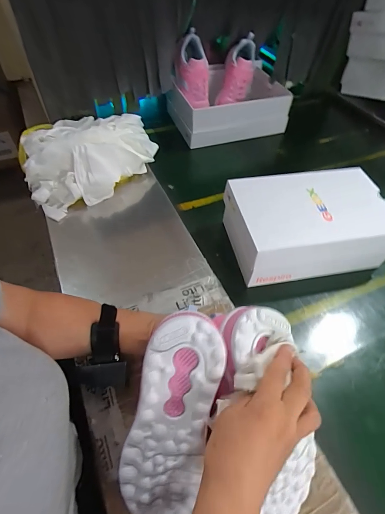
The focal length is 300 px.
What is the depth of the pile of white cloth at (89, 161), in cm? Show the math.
Edge pixels: (32, 200), (157, 144)
Actual size ≈ 32.4 cm
Size in pixels = sqrt((157 - 32)^2 + (200 - 144)^2) = 137 px
Distance from the camera = focal length * actual size / size in pixels = 300 * 32.4 / 137 = 70.9 cm
